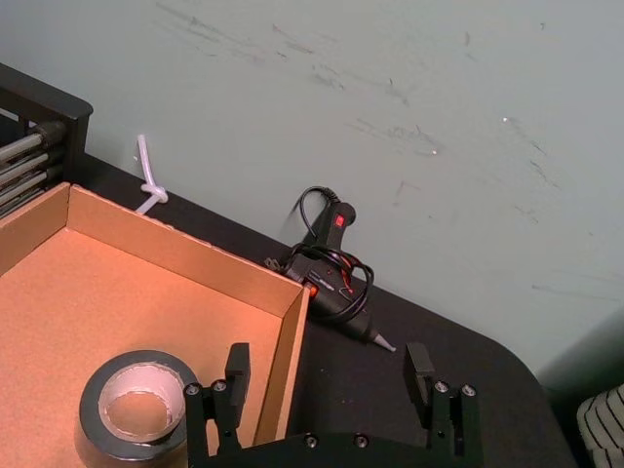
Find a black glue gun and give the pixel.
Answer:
(331,278)

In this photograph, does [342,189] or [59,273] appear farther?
[342,189]

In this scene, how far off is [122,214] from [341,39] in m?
0.221

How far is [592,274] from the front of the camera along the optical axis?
0.401 m

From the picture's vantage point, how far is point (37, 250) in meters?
0.271

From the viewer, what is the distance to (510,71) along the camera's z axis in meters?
0.308

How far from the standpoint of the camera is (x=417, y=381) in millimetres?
160

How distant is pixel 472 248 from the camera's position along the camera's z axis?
1.306 feet

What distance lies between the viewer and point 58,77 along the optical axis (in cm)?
35.6

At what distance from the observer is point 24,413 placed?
0.194 m

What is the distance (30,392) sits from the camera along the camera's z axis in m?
0.202

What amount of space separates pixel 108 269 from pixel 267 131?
17.9 centimetres

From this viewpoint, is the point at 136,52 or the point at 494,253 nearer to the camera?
the point at 136,52

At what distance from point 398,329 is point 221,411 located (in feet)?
0.849

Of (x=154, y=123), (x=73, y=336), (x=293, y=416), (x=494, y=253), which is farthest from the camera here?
(x=494, y=253)

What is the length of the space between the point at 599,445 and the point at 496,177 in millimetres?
299

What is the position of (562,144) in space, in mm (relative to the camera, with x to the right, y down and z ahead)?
(217, -83, 334)

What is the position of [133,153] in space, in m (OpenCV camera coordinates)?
(-0.182, -0.087, 0.383)

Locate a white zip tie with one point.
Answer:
(149, 179)
